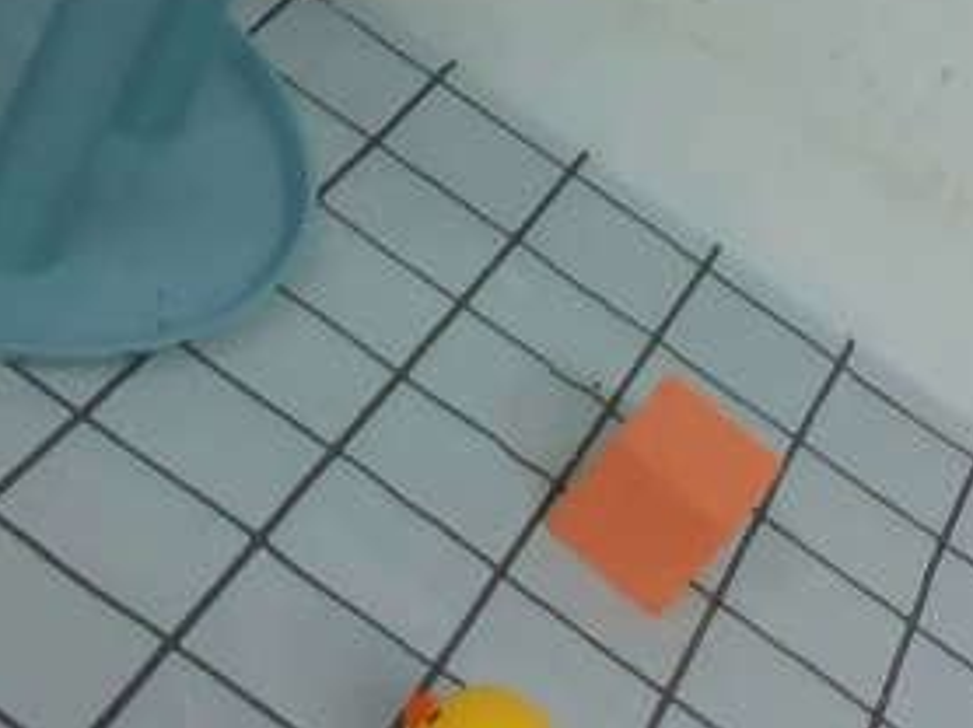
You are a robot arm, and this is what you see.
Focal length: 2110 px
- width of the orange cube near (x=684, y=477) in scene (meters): 0.034
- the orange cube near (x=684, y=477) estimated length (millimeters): 47
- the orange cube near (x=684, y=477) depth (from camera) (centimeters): 48.4
